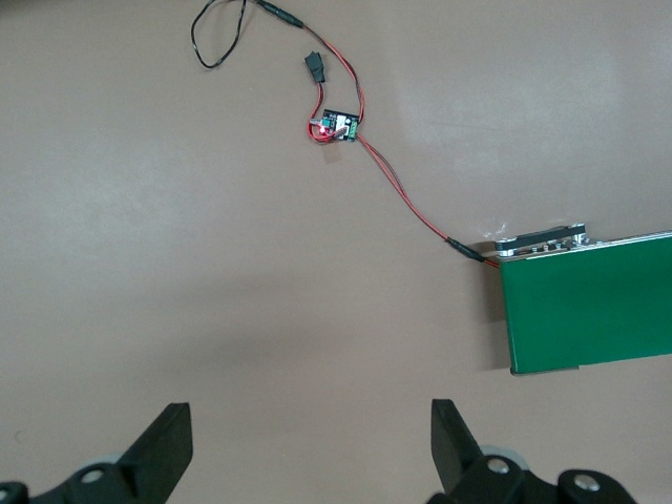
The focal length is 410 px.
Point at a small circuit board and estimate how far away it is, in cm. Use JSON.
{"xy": [334, 121], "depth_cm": 54.7}
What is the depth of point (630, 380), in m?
0.58
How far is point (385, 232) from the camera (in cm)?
57.5
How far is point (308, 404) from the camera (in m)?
0.62
